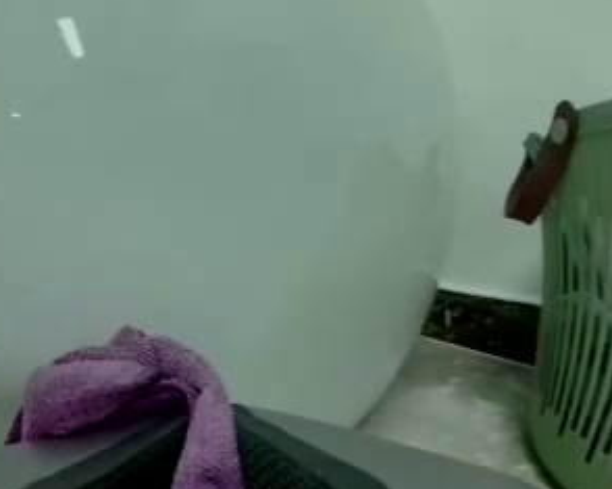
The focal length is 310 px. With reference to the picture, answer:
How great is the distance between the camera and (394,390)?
1.398 ft

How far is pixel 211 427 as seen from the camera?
0.278ft

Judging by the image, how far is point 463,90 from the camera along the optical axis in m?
0.54

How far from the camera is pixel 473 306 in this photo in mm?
544

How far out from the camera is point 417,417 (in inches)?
14.25

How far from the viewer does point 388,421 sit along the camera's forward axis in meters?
0.35

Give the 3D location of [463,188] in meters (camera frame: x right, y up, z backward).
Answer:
(0.280, 0.098, -0.561)

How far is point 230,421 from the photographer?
89 mm

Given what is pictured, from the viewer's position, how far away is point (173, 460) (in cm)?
7.8

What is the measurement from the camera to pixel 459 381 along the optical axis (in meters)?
0.44

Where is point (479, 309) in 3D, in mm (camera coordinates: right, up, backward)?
(302, -106, -537)
